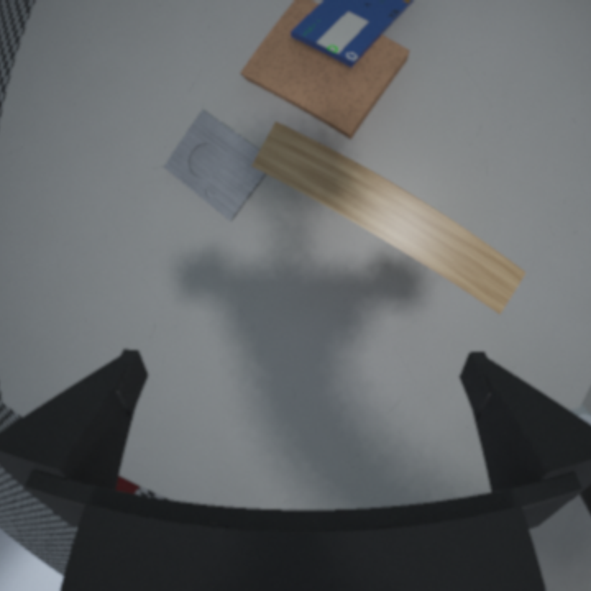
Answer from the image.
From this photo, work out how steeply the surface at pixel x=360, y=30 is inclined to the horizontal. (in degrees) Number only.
16
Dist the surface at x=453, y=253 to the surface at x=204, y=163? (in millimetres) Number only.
277
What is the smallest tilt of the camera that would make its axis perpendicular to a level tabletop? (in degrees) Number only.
17
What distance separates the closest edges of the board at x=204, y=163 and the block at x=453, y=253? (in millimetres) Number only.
25
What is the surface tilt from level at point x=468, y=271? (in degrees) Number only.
0
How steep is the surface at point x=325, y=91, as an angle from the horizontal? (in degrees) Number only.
0
